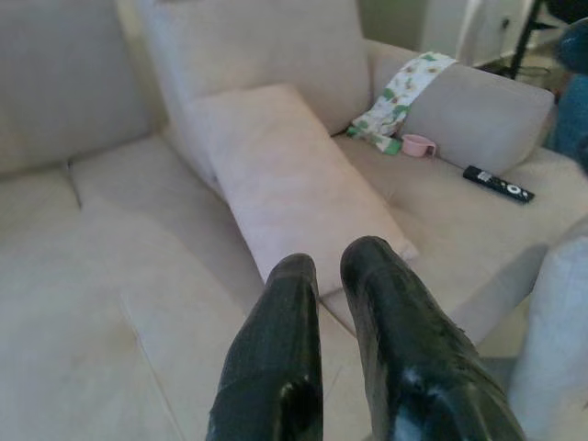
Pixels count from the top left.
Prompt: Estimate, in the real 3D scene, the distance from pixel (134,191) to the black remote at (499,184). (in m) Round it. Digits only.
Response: 0.91

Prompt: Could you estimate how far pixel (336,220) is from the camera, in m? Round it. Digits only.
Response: 0.64

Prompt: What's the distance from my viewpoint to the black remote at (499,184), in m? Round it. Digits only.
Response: 0.90

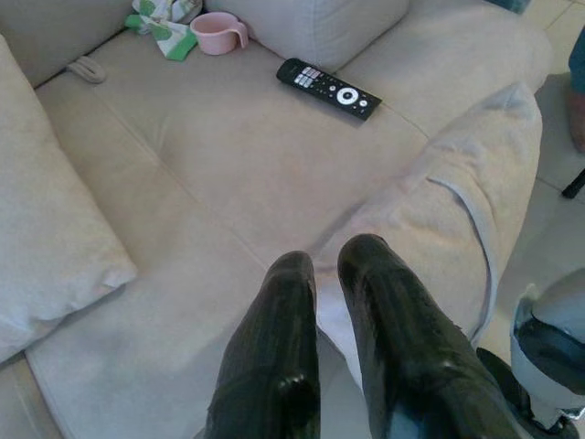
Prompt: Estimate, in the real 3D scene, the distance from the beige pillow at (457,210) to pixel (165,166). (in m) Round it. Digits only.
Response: 0.41

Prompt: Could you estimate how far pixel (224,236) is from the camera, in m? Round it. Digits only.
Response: 0.48

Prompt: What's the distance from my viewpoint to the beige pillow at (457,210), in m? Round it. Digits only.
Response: 0.31

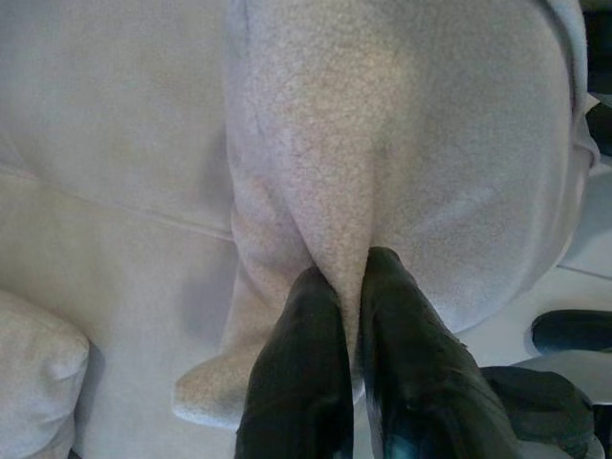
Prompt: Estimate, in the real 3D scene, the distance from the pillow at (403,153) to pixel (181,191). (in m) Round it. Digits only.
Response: 0.24

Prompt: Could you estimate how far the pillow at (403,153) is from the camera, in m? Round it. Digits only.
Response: 0.09

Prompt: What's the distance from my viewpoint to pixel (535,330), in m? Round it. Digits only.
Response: 0.59

